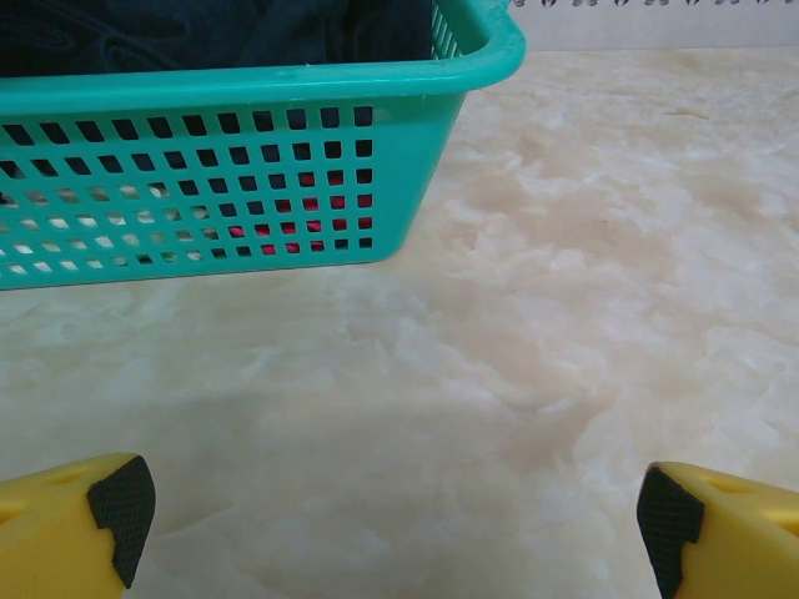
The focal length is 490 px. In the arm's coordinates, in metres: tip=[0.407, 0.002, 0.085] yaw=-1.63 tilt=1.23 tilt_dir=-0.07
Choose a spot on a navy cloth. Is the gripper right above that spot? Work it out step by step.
Navy cloth: pixel (48, 36)
Where the gripper would land: (386, 587)
Offset right in the image ≈ -0.102 m
Offset up in the image ≈ 0.109 m
Image right, in the arm's axes = (cos(yaw), sin(yaw)) = (cos(-1.63), sin(-1.63)) = (-0.059, -0.998)
Image up, in the arm's axes = (-sin(yaw), cos(yaw)) = (0.998, -0.059)
Move = offset right × image right + offset up × image up = -0.102 × (-0.059, -0.998) + 0.109 × (0.998, -0.059) = (0.115, 0.095) m
New position = tip + move = (0.407, 0.002) + (0.115, 0.095) = (0.522, 0.097) m
Distance to move = √(0.115² + 0.095²) = 0.149 m
Lined up (within 0.02 m)? 0.149 ≥ 0.02, so no
